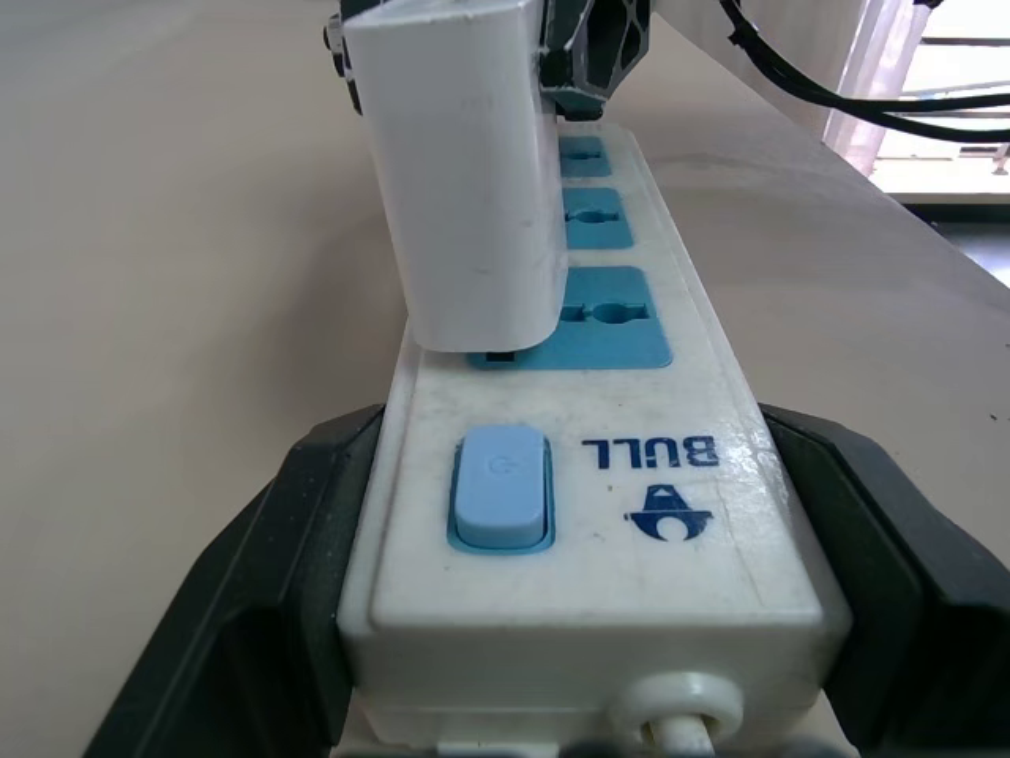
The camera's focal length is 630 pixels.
The physical width of the switch at pixel (x=501, y=491) comes out to 12 millimeters.
Looking through the camera, the white charger at pixel (x=458, y=174) is about 77 millimeters away.
From the viewpoint of this photo, the switch at pixel (x=501, y=491) is 75 millimeters away.
